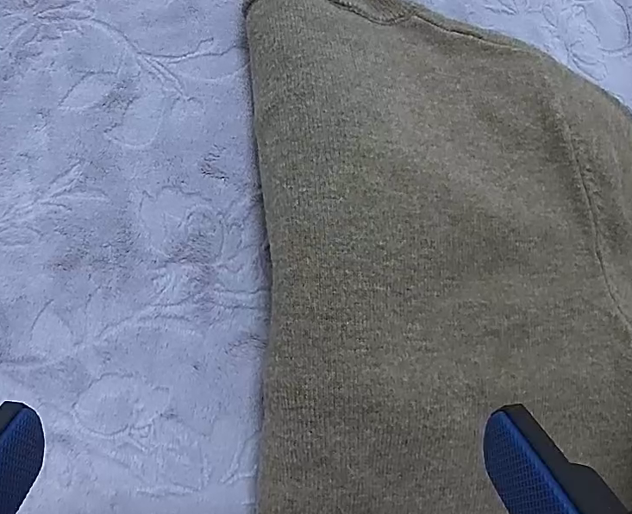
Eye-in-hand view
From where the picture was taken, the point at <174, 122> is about 24.4 cm away.
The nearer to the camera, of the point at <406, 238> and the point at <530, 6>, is the point at <406, 238>.
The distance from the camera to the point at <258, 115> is 23.4 cm.
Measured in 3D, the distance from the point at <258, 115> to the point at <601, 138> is 17.8 cm.
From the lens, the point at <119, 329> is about 22.3 cm away.
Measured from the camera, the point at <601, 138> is 24.8 cm away.
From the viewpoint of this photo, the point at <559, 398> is 22.1 cm away.
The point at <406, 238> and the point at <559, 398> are 10.5 cm apart.
